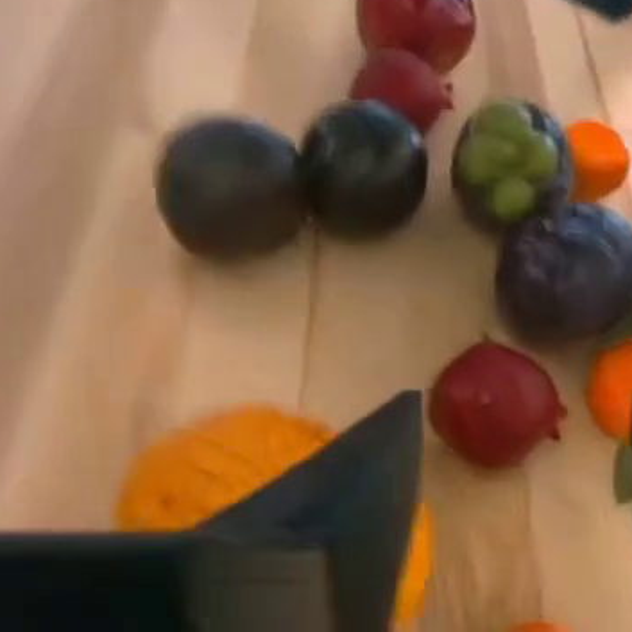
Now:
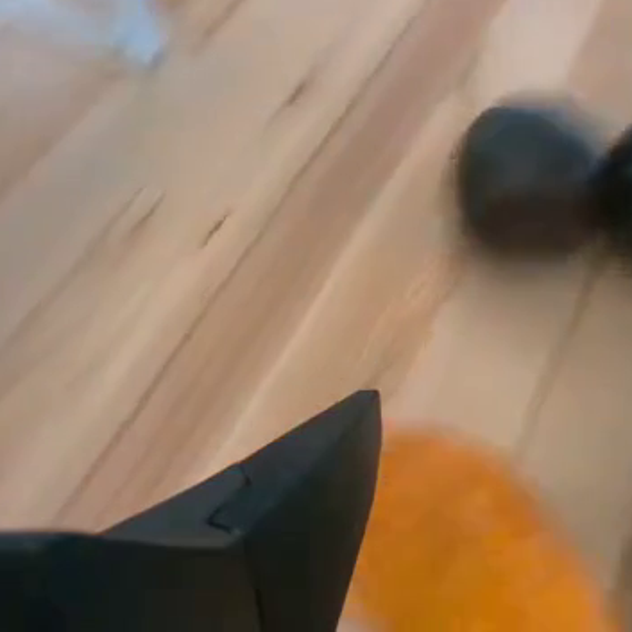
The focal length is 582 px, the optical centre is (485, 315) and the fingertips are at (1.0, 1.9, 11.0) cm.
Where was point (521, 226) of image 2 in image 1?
[240, 230]
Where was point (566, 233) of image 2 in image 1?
[284, 224]
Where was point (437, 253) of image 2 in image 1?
[167, 274]
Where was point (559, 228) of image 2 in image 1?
[276, 222]
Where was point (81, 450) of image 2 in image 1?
out of view
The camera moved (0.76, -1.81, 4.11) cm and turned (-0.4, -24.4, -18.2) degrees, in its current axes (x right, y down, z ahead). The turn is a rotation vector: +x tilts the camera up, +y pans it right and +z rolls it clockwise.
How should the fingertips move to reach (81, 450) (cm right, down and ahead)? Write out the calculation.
In image 1: out of view, so can't triangulate
Depth by eye ≈ 18.6 cm
Right of the camera ≈ -13.1 cm
Down from the camera ≈ 4.4 cm
From the fingertips = (right, down, depth) - fingertips = (-13.1, 4.4, 18.6) - (1.0, 1.9, 11.0) = (-14.1, 2.5, 7.6) cm
Is that point where the fingertips would close? no
